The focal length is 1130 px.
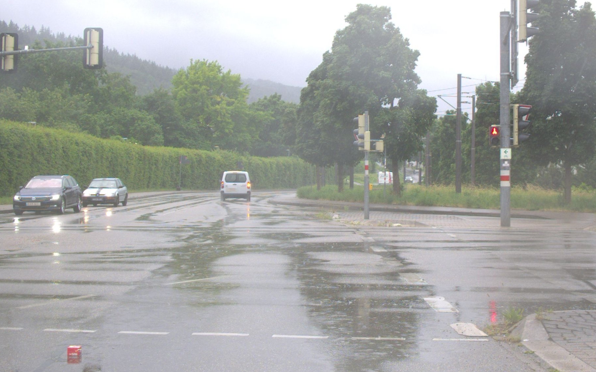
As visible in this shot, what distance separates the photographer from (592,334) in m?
9.98

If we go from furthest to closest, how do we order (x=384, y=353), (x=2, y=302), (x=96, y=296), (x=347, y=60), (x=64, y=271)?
(x=347, y=60), (x=64, y=271), (x=96, y=296), (x=2, y=302), (x=384, y=353)

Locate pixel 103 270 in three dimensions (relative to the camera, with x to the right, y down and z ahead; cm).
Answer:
(-287, 124, 1655)

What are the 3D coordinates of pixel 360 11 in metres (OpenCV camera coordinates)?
(3.09, -8.52, 55.18)

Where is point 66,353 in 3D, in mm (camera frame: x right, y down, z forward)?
(-1885, 1359, 9169)

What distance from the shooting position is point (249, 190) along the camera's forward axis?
66540 mm

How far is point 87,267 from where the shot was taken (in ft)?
56.6

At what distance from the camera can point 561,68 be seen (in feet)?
156

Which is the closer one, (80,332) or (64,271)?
(80,332)

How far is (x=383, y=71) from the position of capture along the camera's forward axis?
52.5 m

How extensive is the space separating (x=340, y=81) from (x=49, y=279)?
126 ft

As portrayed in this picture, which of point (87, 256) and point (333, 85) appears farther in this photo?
point (333, 85)

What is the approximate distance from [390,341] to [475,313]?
2.31 meters

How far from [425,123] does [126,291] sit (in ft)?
132

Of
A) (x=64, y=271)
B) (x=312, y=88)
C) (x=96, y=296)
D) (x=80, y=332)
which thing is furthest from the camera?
(x=312, y=88)

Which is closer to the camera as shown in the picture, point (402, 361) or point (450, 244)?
point (402, 361)

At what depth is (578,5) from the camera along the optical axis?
4470 centimetres

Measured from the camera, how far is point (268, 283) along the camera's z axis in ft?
48.9

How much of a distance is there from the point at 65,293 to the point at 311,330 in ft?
14.3

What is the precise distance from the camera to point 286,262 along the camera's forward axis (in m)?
18.5

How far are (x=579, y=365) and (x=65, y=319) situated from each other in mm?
5243

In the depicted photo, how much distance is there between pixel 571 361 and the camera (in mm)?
9032

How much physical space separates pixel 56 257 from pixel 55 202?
2292 cm
